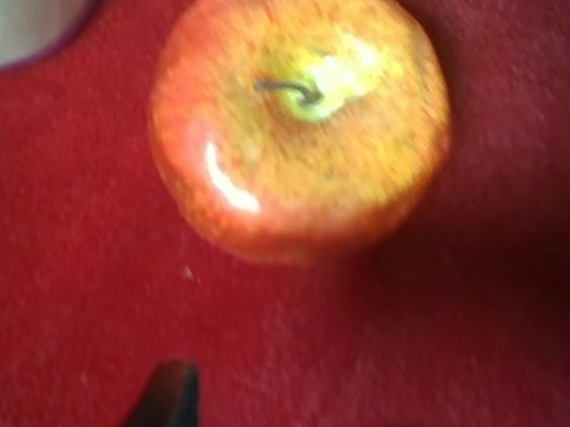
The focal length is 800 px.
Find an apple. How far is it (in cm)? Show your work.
Pixel: (298, 120)
Opposite edges: (152, 156), (438, 66)
Span in pixels = √((438 - 152)² + (156 - 66)²) = 300 px
Physical span ≈ 6.7 cm
Depth = focal length · physical span / span in pixels = 800 · 6.7 / 300 = 17.9 cm
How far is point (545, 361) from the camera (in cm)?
21.5
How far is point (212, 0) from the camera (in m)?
0.18
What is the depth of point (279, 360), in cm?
21.6
